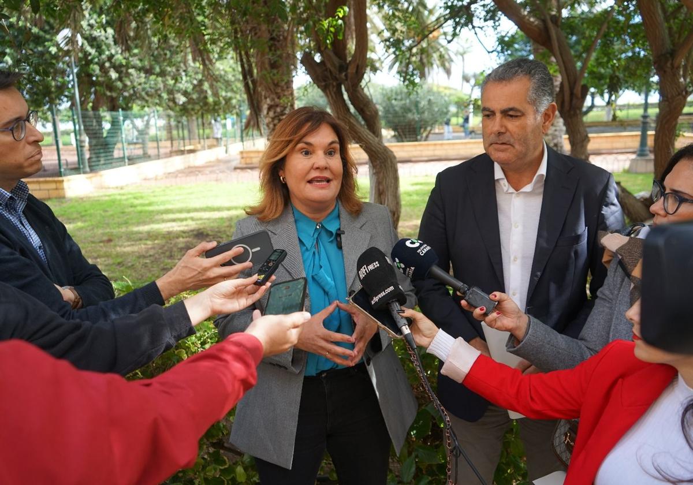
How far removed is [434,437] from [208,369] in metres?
2.04

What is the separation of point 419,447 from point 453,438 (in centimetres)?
118

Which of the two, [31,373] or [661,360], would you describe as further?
[661,360]

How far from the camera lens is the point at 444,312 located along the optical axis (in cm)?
268

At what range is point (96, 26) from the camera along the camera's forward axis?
16.0m

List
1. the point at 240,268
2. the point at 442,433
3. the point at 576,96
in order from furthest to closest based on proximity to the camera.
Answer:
the point at 576,96, the point at 442,433, the point at 240,268

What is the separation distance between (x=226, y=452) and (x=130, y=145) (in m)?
20.0

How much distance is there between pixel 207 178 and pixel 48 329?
19519 millimetres

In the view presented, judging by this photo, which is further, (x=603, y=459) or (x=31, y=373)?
(x=603, y=459)

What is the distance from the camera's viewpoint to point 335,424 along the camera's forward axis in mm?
2586

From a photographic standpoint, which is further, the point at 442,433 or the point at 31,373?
the point at 442,433

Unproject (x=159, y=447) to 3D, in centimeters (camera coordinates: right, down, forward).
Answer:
(-39, 43, 129)

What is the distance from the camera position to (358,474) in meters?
2.66

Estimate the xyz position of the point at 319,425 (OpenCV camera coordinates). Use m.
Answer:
(-0.11, 0.77, 2.58)

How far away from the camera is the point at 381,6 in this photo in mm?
8086

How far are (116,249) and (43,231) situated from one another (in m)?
7.75

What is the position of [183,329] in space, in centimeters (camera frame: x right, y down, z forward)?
(-55, 30, 208)

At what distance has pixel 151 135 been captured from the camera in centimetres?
2620

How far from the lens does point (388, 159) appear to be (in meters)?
7.25

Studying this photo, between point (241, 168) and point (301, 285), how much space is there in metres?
22.3

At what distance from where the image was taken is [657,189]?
2207 millimetres

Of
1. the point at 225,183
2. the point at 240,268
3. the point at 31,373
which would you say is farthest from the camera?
the point at 225,183

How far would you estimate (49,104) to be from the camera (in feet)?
47.7
